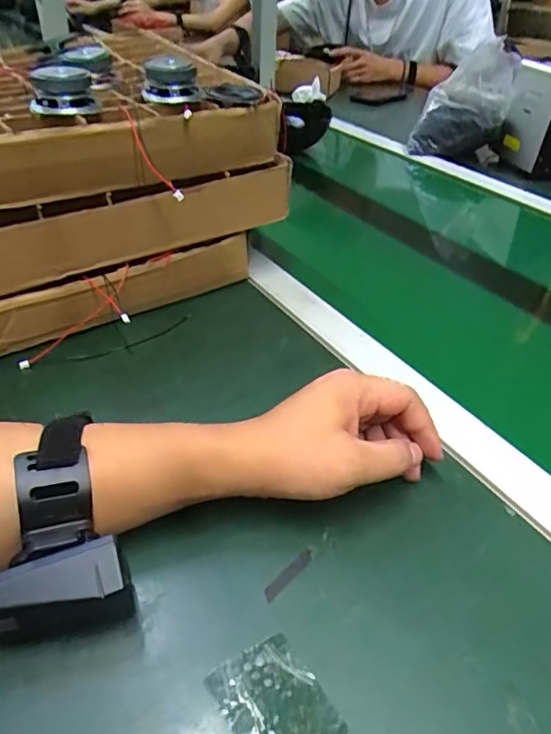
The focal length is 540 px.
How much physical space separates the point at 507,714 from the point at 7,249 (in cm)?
42.4

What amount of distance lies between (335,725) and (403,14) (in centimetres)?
144.1

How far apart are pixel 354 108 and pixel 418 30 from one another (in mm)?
273

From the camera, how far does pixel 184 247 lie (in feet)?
1.62

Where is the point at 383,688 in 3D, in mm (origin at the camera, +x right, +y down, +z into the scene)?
(52, 156, 262)

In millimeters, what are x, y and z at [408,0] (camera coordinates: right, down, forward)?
(305, -839, 1235)

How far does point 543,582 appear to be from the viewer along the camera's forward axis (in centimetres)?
30.2

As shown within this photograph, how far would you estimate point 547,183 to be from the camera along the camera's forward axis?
84.1cm

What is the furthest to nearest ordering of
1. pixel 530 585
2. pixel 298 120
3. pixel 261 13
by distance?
pixel 261 13, pixel 298 120, pixel 530 585

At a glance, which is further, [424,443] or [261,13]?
[261,13]

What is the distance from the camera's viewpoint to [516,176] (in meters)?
0.86

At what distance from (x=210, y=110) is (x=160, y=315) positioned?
0.608 feet

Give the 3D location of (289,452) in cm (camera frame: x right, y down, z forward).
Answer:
(0.8, 4.8, 30.2)

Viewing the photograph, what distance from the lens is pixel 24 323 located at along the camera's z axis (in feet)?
1.45

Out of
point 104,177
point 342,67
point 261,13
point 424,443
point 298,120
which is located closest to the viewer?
point 424,443

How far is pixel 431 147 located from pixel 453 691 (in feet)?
2.68

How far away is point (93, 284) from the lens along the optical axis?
457mm

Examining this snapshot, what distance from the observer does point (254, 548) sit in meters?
0.33

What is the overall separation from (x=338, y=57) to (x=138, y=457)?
118.0cm

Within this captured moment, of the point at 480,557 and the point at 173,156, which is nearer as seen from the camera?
the point at 480,557

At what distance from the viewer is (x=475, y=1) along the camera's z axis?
1.20 m

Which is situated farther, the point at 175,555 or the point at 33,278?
the point at 33,278

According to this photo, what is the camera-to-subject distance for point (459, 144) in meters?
0.86
